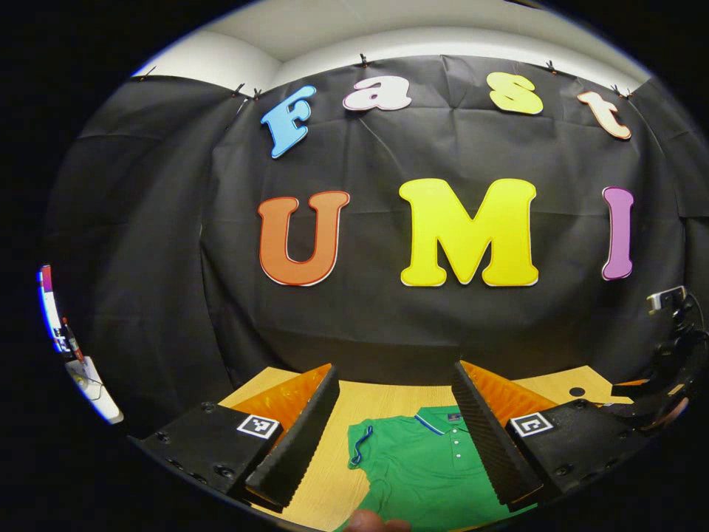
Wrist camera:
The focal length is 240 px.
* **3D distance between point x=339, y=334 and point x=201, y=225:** 62.1 cm
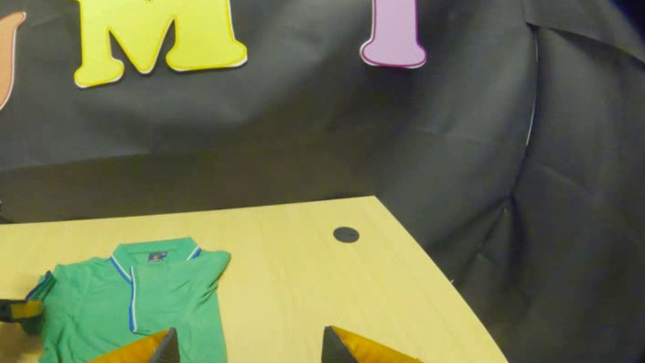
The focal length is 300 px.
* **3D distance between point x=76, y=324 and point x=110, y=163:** 37.7 cm
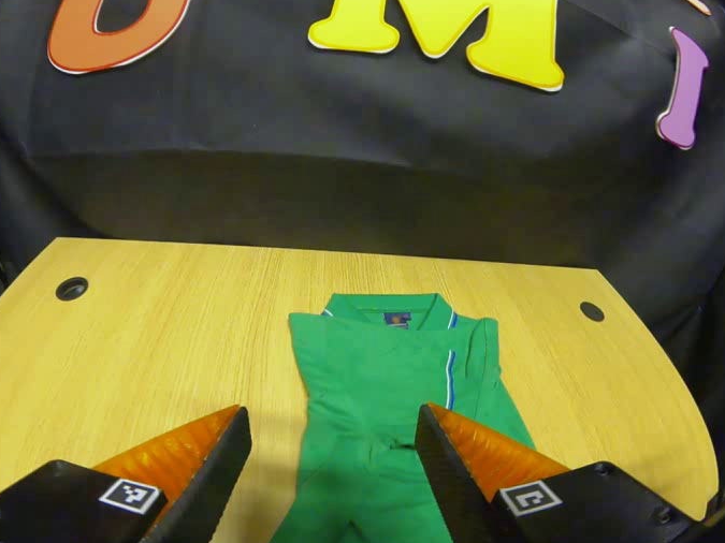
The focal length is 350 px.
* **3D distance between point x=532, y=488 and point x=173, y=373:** 32.6 cm
